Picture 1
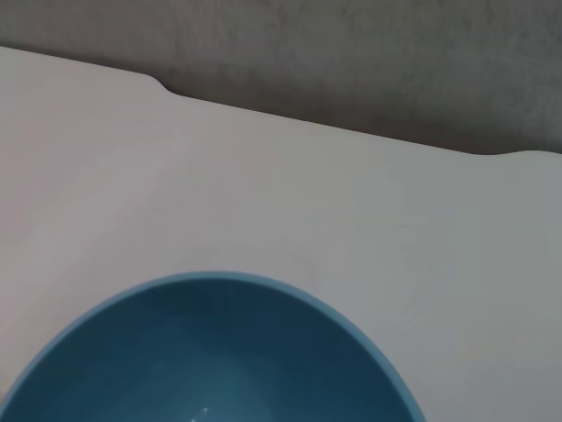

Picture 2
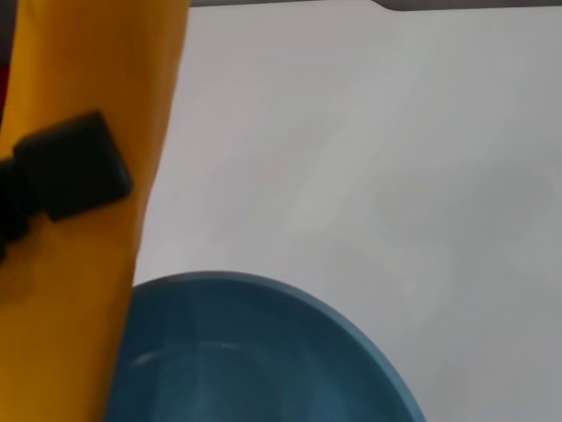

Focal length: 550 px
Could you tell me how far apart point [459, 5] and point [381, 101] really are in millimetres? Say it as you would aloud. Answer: one hundred fifty-seven millimetres
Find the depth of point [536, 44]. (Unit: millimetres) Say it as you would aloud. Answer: four hundred eight millimetres
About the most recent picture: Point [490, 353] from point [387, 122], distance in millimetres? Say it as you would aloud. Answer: one hundred eighty-three millimetres
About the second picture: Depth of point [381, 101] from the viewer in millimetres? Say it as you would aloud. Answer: four hundred twenty-five millimetres
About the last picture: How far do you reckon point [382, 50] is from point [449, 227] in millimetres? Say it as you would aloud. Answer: one hundred eighty-eight millimetres
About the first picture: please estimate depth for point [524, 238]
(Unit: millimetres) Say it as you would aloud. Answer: four hundred twenty millimetres
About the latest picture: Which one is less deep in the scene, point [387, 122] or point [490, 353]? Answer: point [490, 353]
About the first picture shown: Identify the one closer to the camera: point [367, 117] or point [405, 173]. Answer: point [405, 173]
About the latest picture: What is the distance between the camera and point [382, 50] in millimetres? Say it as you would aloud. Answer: four hundred sixty-two millimetres
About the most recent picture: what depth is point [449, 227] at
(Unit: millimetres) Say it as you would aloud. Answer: three hundred forty-three millimetres
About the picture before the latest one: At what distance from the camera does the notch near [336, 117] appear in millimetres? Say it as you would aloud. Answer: five hundred seventy-four millimetres
